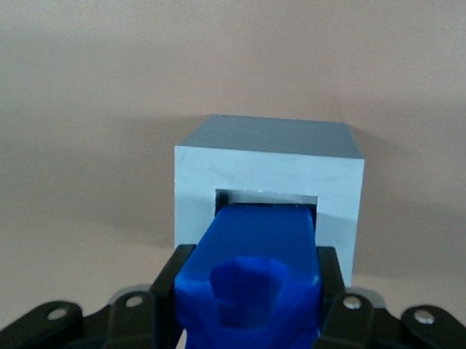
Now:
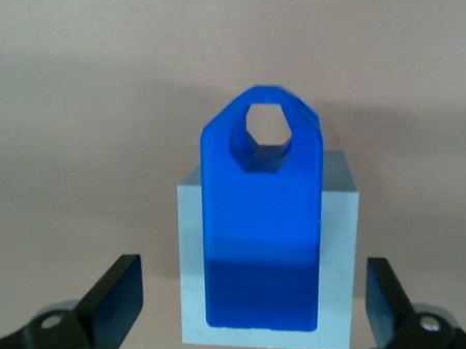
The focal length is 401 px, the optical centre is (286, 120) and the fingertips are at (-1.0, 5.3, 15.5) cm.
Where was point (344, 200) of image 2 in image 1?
[348, 166]
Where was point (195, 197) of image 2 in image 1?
[192, 158]
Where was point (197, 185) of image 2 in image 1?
[195, 147]
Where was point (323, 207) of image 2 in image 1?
[326, 173]
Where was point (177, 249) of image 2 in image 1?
[172, 212]
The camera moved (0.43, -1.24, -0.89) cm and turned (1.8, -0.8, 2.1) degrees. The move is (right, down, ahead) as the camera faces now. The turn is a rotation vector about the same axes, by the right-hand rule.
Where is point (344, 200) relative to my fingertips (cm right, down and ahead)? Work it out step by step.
Match in image 1: (348, 166)
Lens distortion: small
Corrected for the turn = (348, 166) rotated by (-1.8, 0.8, -2.1) degrees = (356, 177)
Shift in y = 177 - 200 = -23 px
Pixels from centre = 177 - 120 = 57 px
Depth = (focal length * move down - pixels from centre * move ahead) / shift = (401 * (-1.24) - 57 * (-0.89)) / (-23) = (-497.24 - (-50.73)) / (-23) = -446.51 / (-23) = 19.4 cm
Right of the camera = (x - centre x) * depth / focal length = (344 - 286) * 19.4 / 401 = 2.8 cm
Down from the camera = (y - centre y) * depth / focal length = (200 - 120) * 19.4 / 401 = 3.9 cm
From the fingertips = (right, down, depth) - fingertips = (2.8, 3.9, 19.4) - (-1.0, 5.3, 15.5) = (3.8, -1.4, 3.9) cm
Would the fingertips close on that exact spot? no
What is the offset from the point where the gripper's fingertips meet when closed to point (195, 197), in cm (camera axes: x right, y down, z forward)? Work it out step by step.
Match in image 1: (192, 158)
Lens distortion: small
Corrected for the turn = (192, 158) rotated by (-1.8, 0.8, -2.1) degrees = (199, 174)
Shift in y = 174 - 197 = -23 px
Pixels from centre = 174 - 120 = 54 px
Depth = (focal length * move down - pixels from centre * move ahead) / shift = (401 * (-1.24) - 54 * (-0.89)) / (-23) = (-497.24 - (-48.06)) / (-23) = -449.18 / (-23) = 19.5 cm
Right of the camera = (x - centre x) * depth / focal length = (195 - 286) * 19.5 / 401 = -4.4 cm
Down from the camera = (y - centre y) * depth / focal length = (197 - 120) * 19.5 / 401 = 3.7 cm
From the fingertips = (right, down, depth) - fingertips = (-4.4, 3.7, 19.5) - (-1.0, 5.3, 15.5) = (-3.4, -1.6, 4.0) cm
Would the fingertips close on that exact spot? no
